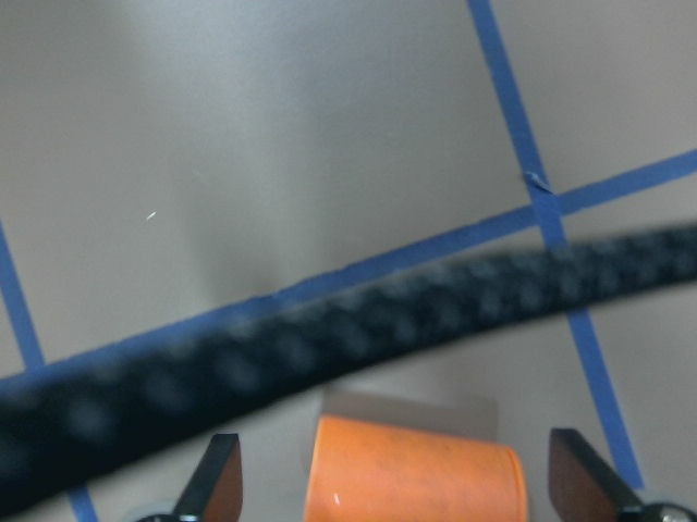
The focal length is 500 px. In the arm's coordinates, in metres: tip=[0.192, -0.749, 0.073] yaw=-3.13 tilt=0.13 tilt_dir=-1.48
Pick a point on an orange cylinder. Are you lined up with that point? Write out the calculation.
Orange cylinder: pixel (414, 473)
Where the gripper would land: (381, 391)
Gap right in the image ~ 0.011 m
Gap up in the image ~ -0.021 m
Image right, in the arm's axes = (cos(yaw), sin(yaw)) = (cos(-3.13), sin(-3.13)) = (-1.000, -0.012)
Image up, in the arm's axes = (-sin(yaw), cos(yaw)) = (0.012, -1.000)
Move = gap right * image right + gap up * image up = 0.011 * (-1.000, -0.012) + (-0.021) * (0.012, -1.000) = (-0.011, 0.021) m
Goal = tip + move = (0.192, -0.749) + (-0.011, 0.021) = (0.181, -0.728) m
Distance to move = sqrt((-0.011)**2 + 0.021**2) = 0.024 m
Lined up (within 0.02 m)? 0.024 >= 0.02, so no
